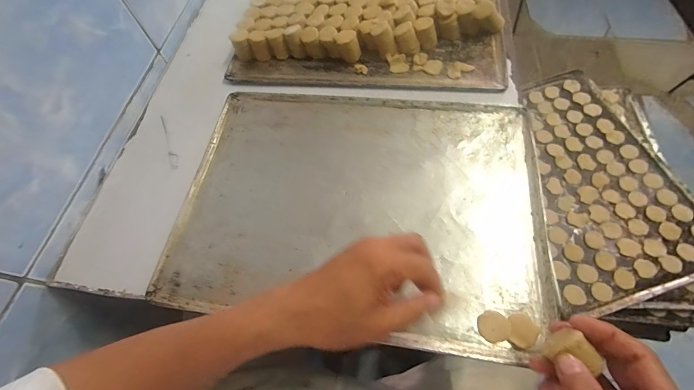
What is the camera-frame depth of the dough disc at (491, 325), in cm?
31.7
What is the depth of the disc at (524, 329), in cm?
31.2
